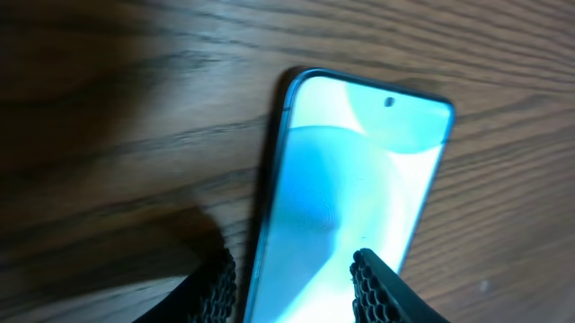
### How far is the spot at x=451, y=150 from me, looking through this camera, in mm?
137 mm

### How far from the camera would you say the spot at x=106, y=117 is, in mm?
69 mm

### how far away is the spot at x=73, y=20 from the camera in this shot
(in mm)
61 mm

